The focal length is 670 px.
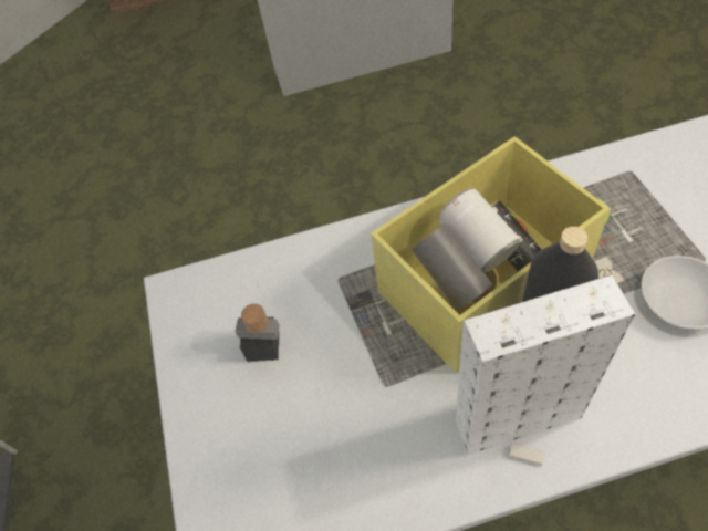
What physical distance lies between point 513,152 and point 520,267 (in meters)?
0.20

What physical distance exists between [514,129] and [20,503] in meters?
2.13

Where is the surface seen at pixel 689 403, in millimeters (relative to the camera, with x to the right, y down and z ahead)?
(502, 206, 1002)

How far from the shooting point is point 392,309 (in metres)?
1.14

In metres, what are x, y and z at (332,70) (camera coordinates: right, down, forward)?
(-0.091, -0.820, 2.811)

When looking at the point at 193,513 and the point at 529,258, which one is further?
the point at 529,258

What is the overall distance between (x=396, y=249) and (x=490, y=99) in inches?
72.00

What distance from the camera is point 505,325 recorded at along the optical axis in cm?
74.8

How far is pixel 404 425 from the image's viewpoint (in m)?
1.02

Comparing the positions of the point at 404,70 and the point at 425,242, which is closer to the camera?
the point at 425,242

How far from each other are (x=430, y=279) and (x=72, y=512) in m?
1.43

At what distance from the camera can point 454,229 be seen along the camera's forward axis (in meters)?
1.00

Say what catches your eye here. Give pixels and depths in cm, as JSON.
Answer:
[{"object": "can", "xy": [479, 229], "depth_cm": 97.3}, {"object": "bowl", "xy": [678, 291], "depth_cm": 110.1}, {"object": "box", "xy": [537, 362], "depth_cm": 77.3}, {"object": "block", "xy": [527, 455], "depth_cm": 97.1}]

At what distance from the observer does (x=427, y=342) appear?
1.09 metres

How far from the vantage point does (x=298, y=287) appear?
1183 mm

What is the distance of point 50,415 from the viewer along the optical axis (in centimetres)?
213.4

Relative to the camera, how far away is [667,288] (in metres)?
1.11

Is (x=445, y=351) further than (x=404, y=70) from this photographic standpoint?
No
